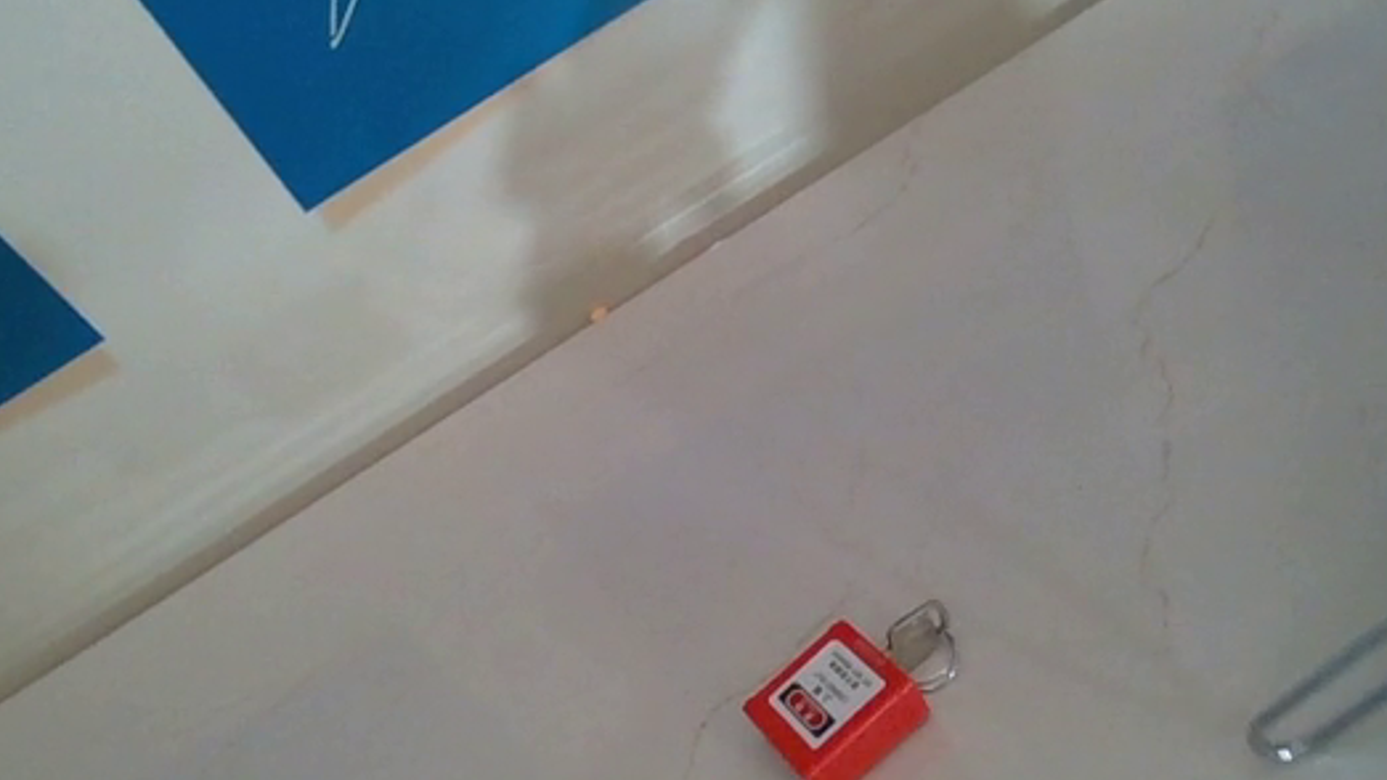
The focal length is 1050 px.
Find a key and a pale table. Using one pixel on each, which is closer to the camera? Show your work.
Key: pixel (918, 632), depth: about 35.3 cm
Pale table: pixel (391, 720), depth: about 43.8 cm
Compare the depths: 35.3 < 43.8
Answer: key
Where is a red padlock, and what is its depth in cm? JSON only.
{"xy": [836, 707], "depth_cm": 32.2}
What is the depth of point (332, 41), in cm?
50.4
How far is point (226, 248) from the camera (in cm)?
53.4
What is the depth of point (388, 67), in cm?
51.8
